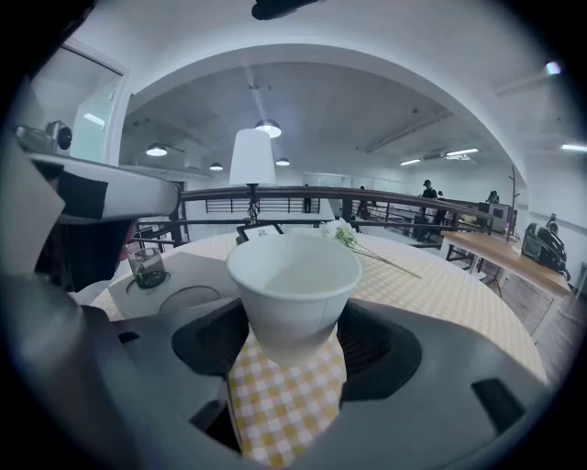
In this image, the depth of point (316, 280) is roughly 96 mm.
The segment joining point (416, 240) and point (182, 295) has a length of 3957 mm.
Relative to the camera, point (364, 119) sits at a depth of 2778 mm.
